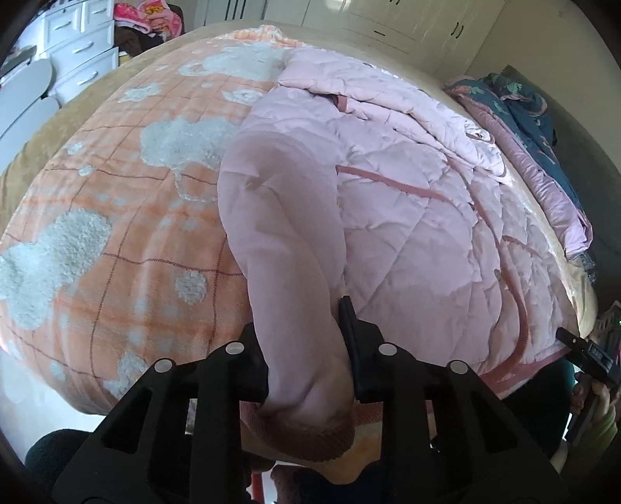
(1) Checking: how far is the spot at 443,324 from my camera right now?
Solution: 13.8 cm.
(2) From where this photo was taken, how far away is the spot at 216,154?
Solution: 20.0 cm.
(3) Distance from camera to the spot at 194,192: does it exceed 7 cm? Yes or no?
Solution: Yes.
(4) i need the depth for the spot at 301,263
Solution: 9.9 cm.
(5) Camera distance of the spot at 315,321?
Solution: 8.6 cm.
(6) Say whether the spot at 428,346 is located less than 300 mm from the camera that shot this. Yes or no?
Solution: Yes.
